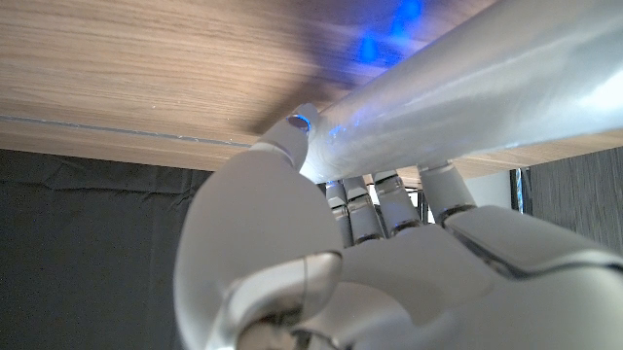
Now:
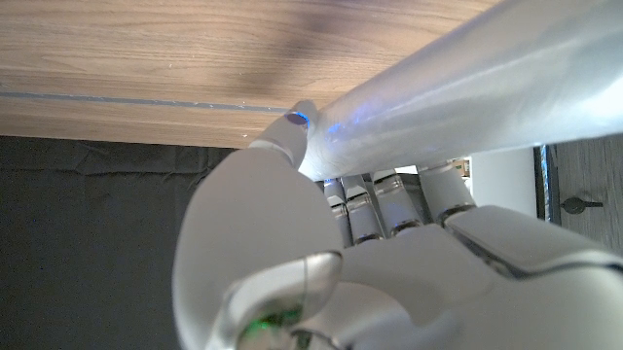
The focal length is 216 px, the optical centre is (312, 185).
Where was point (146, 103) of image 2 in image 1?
[126, 132]
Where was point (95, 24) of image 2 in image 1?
[72, 69]
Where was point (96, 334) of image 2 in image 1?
out of view
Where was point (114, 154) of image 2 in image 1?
[89, 169]
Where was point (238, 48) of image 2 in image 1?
[226, 100]
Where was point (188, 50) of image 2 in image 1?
[173, 97]
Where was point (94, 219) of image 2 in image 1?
[61, 237]
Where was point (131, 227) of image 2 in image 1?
[102, 247]
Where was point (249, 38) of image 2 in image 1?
[238, 94]
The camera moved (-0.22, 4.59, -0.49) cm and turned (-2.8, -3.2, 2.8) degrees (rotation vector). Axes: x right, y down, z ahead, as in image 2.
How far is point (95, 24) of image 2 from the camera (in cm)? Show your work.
In image 1: (72, 69)
Lens distortion: small, but non-square pixels can throw off triangulation
Depth by eye ≈ 20.5 cm
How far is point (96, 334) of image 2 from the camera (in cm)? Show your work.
In image 1: out of view, so can't triangulate
Depth by eye ≈ 70.5 cm
